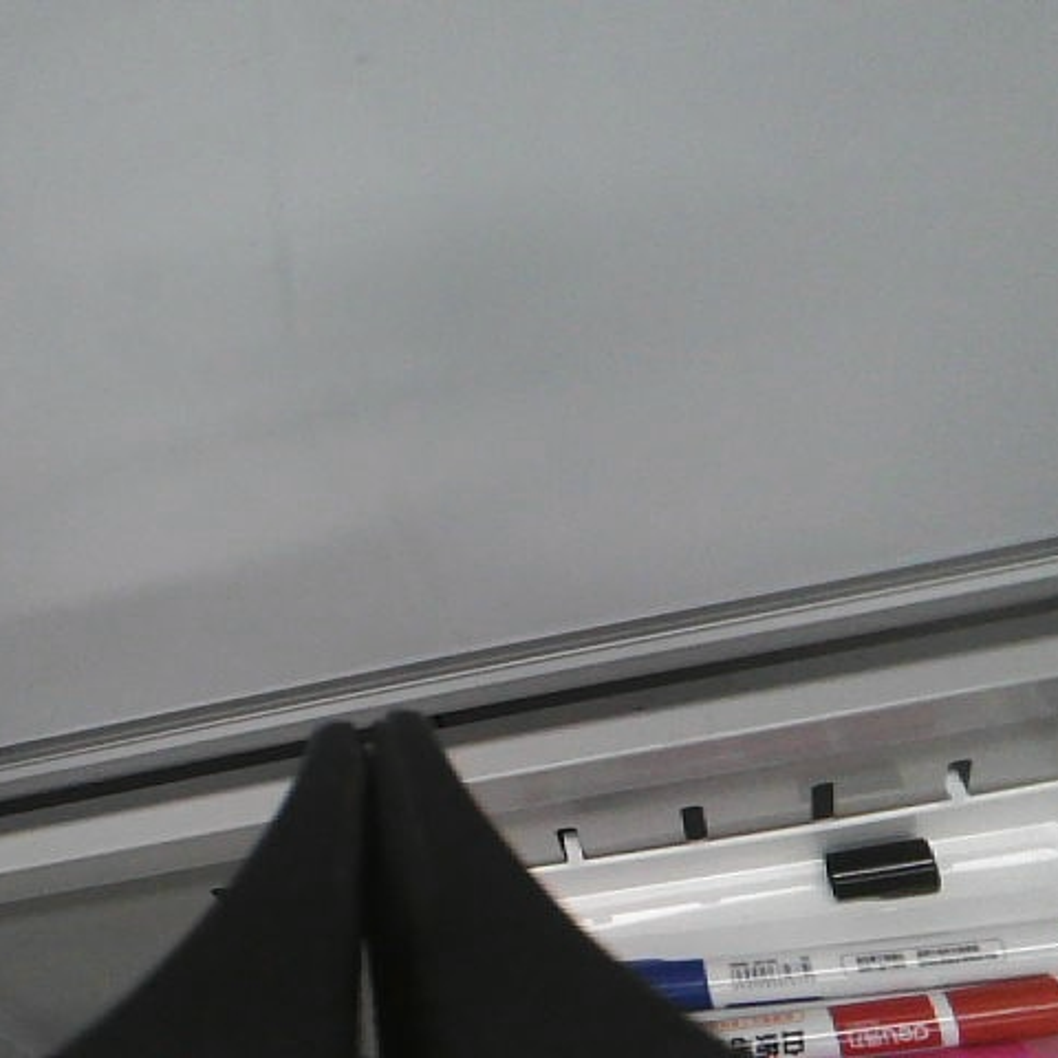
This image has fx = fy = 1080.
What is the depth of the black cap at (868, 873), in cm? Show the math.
True span ≈ 3.1 cm
Endpoints: (830, 879), (934, 863)
Span in the image = √((934 - 830)² + (879 - 863)²) = 105 px
Distance from the camera = focal length · true span / span in the image = 1080 · 3.1 / 105 = 31.9 cm
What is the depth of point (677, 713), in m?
0.310
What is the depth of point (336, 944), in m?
0.073
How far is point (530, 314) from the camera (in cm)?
21.7
